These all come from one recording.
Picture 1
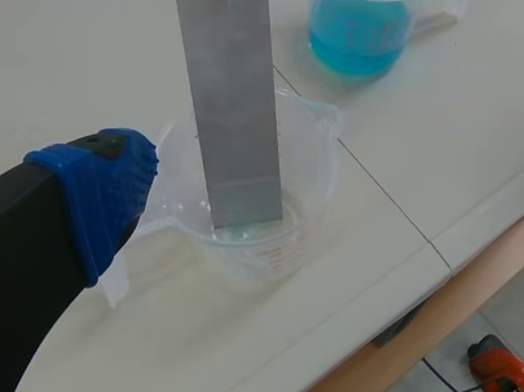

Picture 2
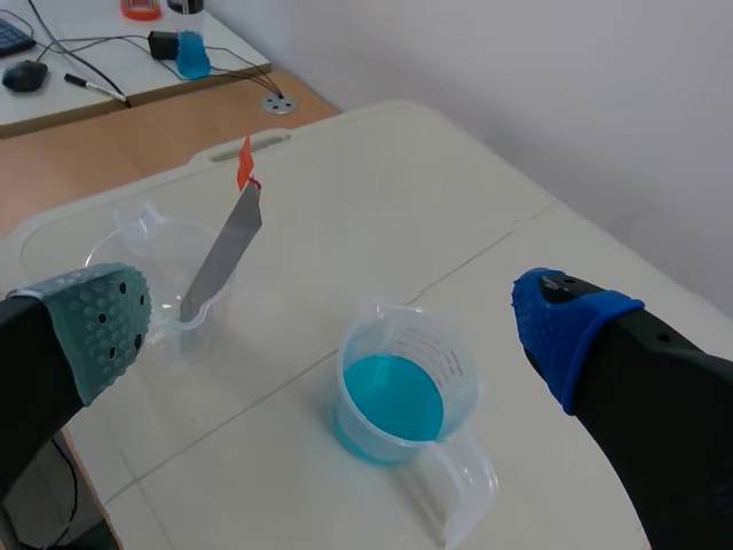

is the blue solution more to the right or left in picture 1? Right
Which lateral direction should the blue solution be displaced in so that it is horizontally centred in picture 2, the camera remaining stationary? Right
